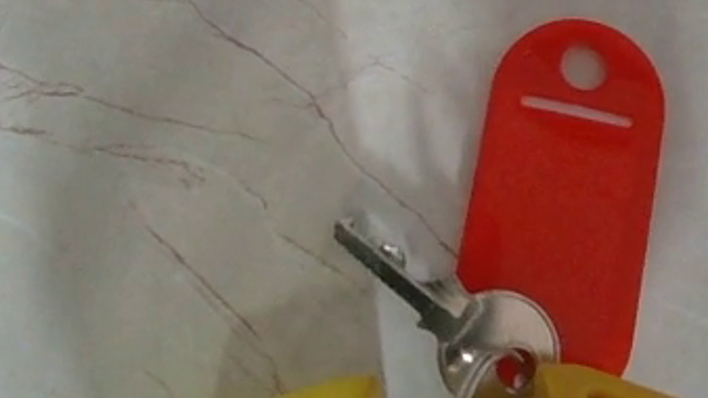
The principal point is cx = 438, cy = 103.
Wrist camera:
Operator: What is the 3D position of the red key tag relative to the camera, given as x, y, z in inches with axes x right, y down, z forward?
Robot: (0.6, 0.2, 4.0)
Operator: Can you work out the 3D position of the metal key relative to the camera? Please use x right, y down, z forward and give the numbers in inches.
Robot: (0.2, 1.0, 3.8)
